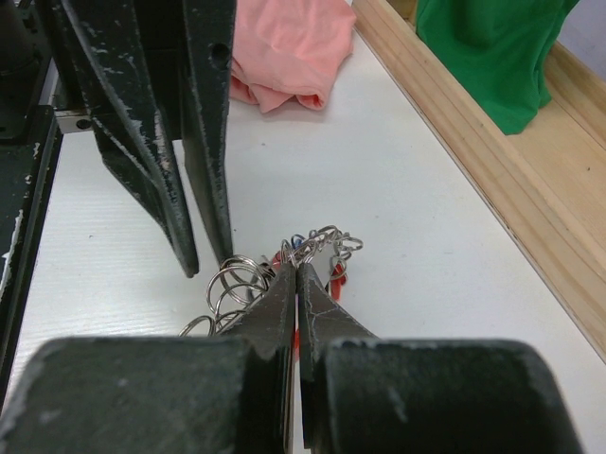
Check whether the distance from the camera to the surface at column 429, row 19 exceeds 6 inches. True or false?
true
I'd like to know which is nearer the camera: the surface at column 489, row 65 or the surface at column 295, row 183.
the surface at column 295, row 183
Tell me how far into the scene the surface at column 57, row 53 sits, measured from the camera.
5.8 inches
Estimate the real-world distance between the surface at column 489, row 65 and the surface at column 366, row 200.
11.2 inches
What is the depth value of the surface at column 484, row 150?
14.0 inches
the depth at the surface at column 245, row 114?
14.6 inches
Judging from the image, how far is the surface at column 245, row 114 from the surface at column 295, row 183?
3.8 inches
